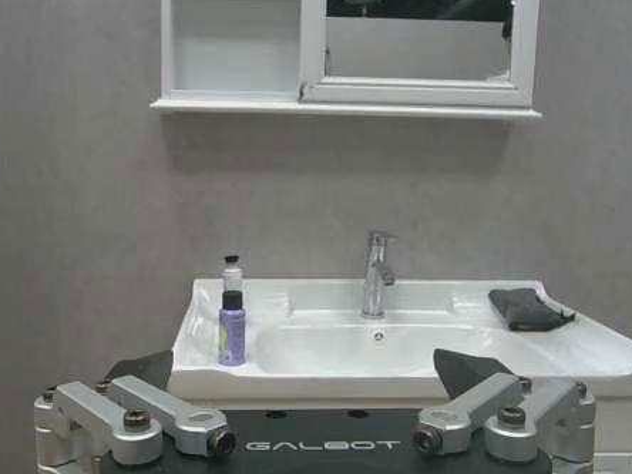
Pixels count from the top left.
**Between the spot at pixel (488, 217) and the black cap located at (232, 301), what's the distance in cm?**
I get 70 cm.

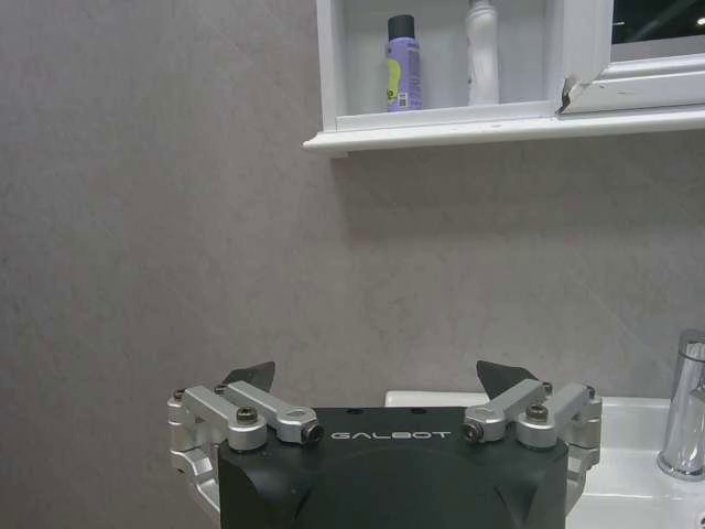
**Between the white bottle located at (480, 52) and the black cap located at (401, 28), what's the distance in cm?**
I get 10 cm.

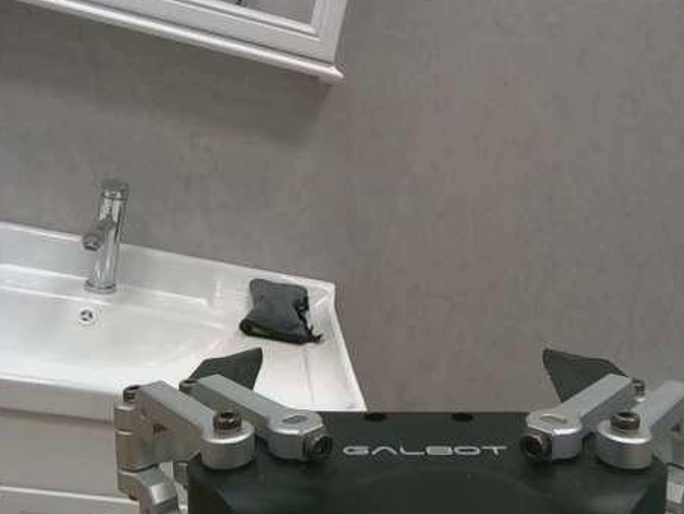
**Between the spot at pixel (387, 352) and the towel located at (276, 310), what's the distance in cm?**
I get 31 cm.

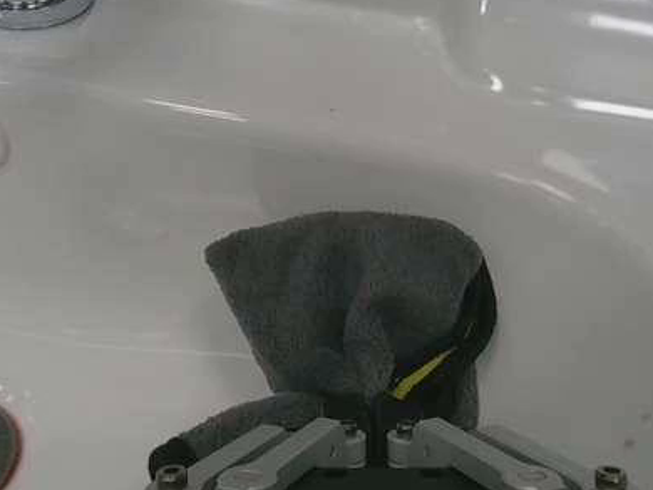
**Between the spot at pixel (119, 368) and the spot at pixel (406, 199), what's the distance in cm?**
I get 15 cm.

